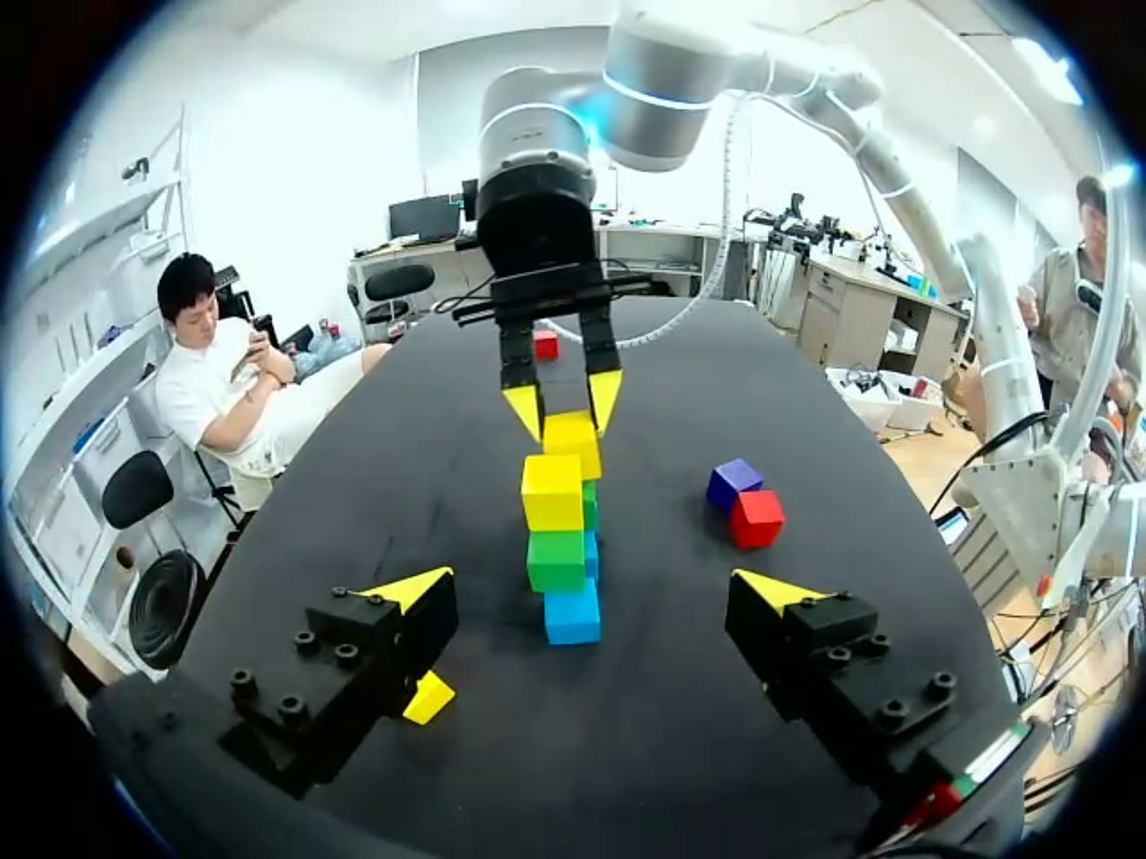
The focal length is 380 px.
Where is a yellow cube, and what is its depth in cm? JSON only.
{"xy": [550, 478], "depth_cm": 19.5}
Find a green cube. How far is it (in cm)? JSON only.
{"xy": [555, 562], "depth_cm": 18.6}
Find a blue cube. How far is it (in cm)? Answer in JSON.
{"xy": [570, 612], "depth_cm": 19.2}
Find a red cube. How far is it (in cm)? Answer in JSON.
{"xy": [758, 514], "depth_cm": 24.5}
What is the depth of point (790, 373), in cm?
48.7
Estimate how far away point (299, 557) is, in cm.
23.7
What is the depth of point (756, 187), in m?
2.316
